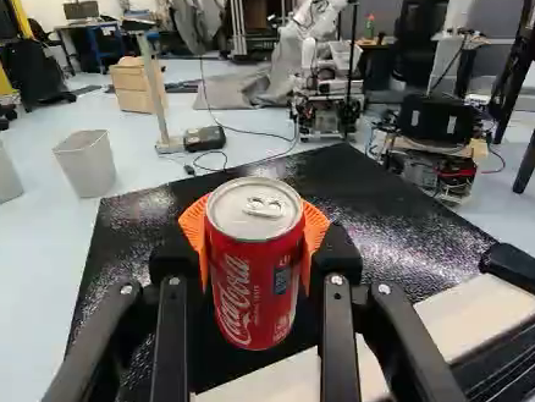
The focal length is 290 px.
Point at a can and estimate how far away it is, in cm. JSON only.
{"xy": [253, 221], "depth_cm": 15.8}
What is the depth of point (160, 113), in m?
2.395
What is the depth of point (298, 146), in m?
2.460
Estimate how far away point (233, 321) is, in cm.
18.4
